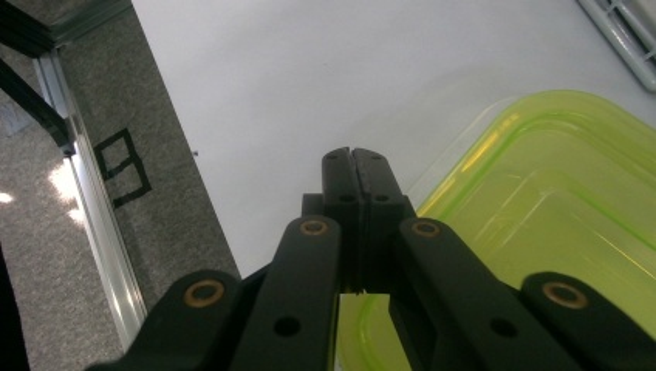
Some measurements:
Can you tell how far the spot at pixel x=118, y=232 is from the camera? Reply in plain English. About 36.1 inches from the camera.
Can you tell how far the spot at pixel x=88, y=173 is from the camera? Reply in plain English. About 37.2 inches from the camera.
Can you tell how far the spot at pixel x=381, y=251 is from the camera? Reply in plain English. About 3.4 inches from the camera.
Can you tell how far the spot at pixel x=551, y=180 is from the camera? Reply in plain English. About 5.2 inches from the camera.
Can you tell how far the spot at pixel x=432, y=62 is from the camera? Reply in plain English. About 6.0 inches from the camera.
